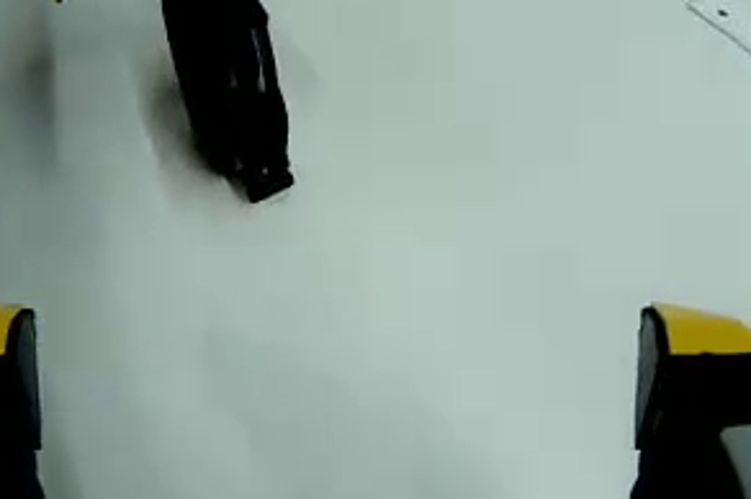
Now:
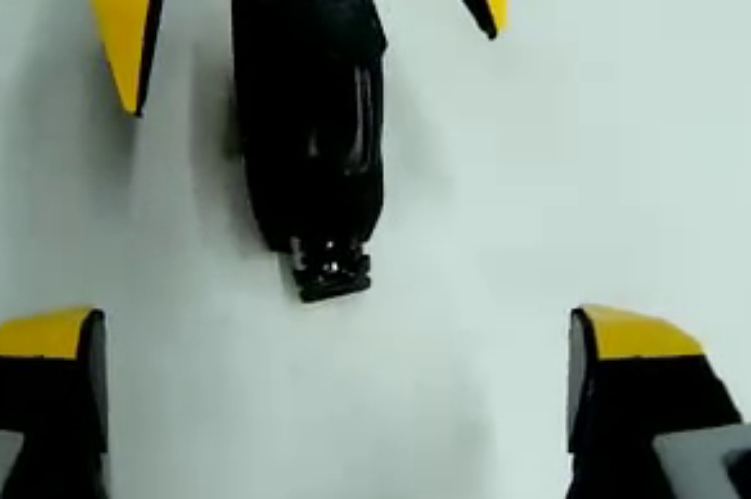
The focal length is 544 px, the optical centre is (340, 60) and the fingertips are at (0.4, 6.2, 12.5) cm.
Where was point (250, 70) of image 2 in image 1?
[181, 42]
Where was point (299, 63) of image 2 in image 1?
[215, 26]
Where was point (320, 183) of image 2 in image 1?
[245, 110]
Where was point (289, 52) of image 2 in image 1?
[205, 22]
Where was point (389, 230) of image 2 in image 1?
[301, 147]
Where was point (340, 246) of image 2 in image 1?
[269, 155]
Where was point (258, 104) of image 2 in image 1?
[190, 62]
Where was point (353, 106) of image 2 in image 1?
[254, 53]
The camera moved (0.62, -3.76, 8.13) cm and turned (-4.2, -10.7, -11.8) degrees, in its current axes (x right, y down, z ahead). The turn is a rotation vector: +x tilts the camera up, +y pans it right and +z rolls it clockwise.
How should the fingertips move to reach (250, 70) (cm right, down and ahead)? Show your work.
Match in image 1: (181, 42)
Lens distortion: small
Without the rotation = (181, 42) rotated by (4.2, 10.7, 11.8) degrees = (296, -18)
Shift in y = -18 - 70 = -88 px
Pixels from centre = -18 - 60 = -78 px
Depth = (focal length * move down - pixels from centre * move ahead) / shift = (544 * (-3.76) - (-78) * 8.13) / (-88) = (-2045.44 - (-634.14)) / (-88) = -1411.3 / (-88) = 16.0 cm
Right of the camera = (x - centre x) * depth / focal length = (250 - 340) * 16.0 / 544 = -2.6 cm
Down from the camera = (y - centre y) * depth / focal length = (70 - 60) * 16.0 / 544 = 0.3 cm
Offset = (right, down, depth) - fingertips = (-2.6, 0.3, 16.0) - (0.4, 6.2, 12.5) = (-3.0, -5.9, 3.5) cm
Would the fingertips close on that exact spot? no
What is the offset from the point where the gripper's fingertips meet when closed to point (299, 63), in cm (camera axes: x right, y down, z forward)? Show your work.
Match in image 1: (215, 26)
Lens distortion: small
Without the rotation = (215, 26) rotated by (4.2, 10.7, 11.8) degrees = (331, -27)
Shift in y = -27 - 63 = -90 px
Pixels from centre = -27 - 60 = -87 px
Depth = (focal length * move down - pixels from centre * move ahead) / shift = (544 * (-3.76) - (-87) * 8.13) / (-90) = (-2045.44 - (-707.31)) / (-90) = -1338.13 / (-90) = 14.9 cm
Right of the camera = (x - centre x) * depth / focal length = (299 - 340) * 14.9 / 544 = -1.1 cm
Down from the camera = (y - centre y) * depth / focal length = (63 - 60) * 14.9 / 544 = 0.1 cm
Offset = (right, down, depth) - fingertips = (-1.1, 0.1, 14.9) - (0.4, 6.2, 12.5) = (-1.5, -6.1, 2.4) cm
Would the fingertips close on that exact spot? no
